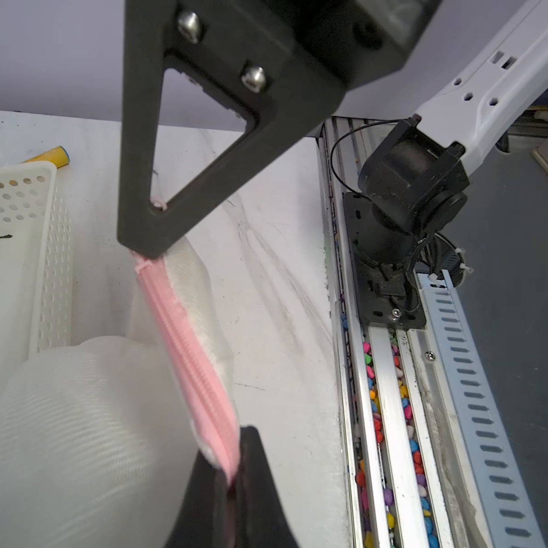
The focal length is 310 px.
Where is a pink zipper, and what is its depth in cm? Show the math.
Pixel: (211, 409)
Edges: (154, 260), (235, 474)
Size in the image = √((235 - 154)² + (474 - 260)²) = 229 px
Physical size ≈ 6.6 cm
Distance from the camera = focal length · physical size / size in the image = 310 · 6.6 / 229 = 8.9 cm
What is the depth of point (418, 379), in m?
0.313
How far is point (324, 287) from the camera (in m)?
0.374
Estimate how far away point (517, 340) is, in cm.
33.9
